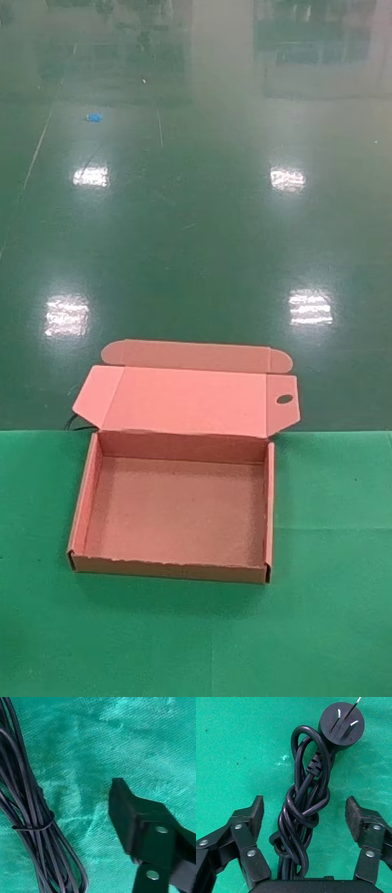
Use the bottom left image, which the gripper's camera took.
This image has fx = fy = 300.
depth at the spot at [91, 725]	16.0 centimetres
larger camera distance the spot at [19, 852] or the spot at [189, 865]	The spot at [19, 852]
the spot at [167, 768] rearward offset from the spot at [91, 718]	2.4 centimetres
the spot at [167, 768] / the spot at [119, 752] distance	3.1 centimetres
range to the spot at [119, 752]	17.1 centimetres
the spot at [190, 789] camera depth	19.2 centimetres
